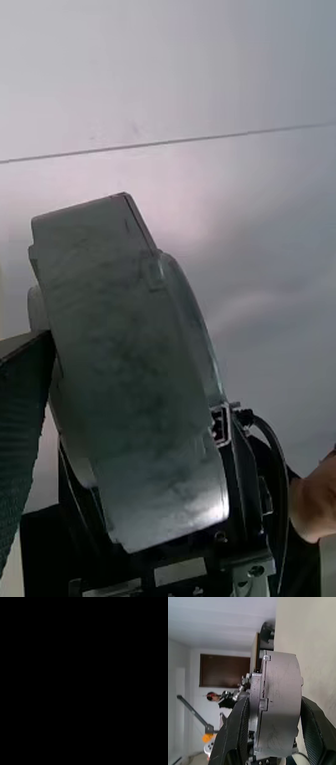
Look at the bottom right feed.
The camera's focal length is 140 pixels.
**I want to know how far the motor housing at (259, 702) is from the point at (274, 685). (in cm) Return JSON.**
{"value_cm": 1.5}

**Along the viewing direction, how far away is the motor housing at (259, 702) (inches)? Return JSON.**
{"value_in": 3.5}

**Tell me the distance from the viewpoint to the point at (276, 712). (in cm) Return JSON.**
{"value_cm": 8.5}

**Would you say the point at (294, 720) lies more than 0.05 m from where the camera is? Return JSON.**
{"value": true}

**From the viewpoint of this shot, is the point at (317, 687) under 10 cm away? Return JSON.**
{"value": false}

